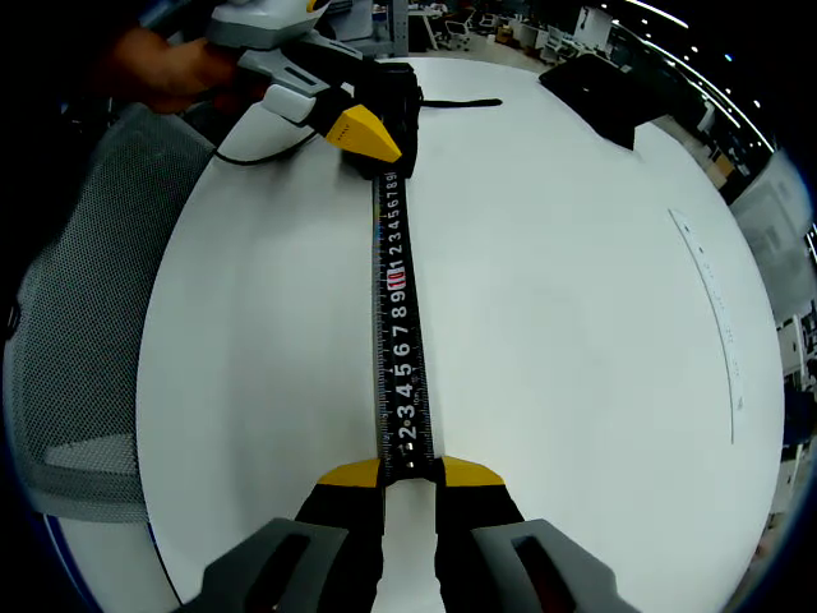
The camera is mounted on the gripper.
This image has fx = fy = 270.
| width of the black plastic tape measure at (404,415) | 2.3 cm |
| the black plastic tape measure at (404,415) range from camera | 11.5 cm |
